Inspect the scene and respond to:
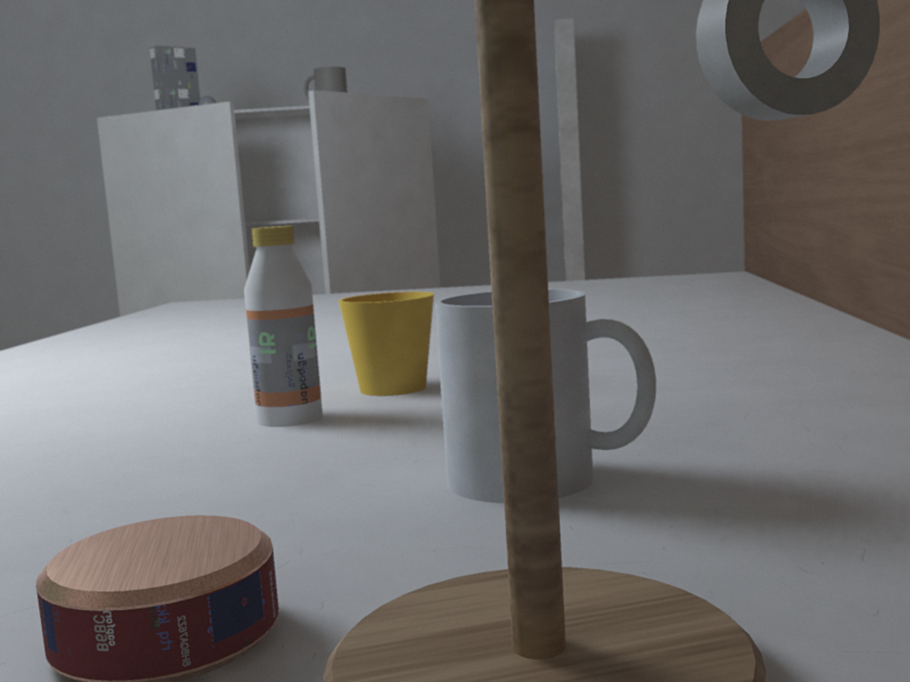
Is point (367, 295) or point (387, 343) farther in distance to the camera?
point (367, 295)

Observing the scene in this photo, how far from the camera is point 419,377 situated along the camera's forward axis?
2.615 ft

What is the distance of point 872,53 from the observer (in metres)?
0.309

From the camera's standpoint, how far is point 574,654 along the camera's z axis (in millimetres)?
300

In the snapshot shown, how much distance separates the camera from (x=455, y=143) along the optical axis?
308.9 cm

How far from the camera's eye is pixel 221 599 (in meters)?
0.330

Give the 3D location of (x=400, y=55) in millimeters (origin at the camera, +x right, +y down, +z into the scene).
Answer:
(-174, -911, 3040)

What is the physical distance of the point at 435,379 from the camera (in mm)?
849

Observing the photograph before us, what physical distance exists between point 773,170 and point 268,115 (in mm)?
1348

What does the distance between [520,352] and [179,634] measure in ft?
0.502

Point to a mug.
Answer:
(570, 392)

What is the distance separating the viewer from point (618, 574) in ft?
1.182

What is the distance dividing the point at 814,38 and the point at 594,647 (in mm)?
216

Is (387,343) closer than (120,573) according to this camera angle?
No

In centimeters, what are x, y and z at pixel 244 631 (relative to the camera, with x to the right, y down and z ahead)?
(-7.5, 10.4, 33.9)

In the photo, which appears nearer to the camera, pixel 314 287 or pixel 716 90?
pixel 716 90

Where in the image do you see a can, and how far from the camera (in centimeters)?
(157, 599), 31.9 centimeters

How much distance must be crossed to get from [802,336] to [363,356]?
17.97 inches

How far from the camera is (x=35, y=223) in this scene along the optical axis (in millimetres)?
3054
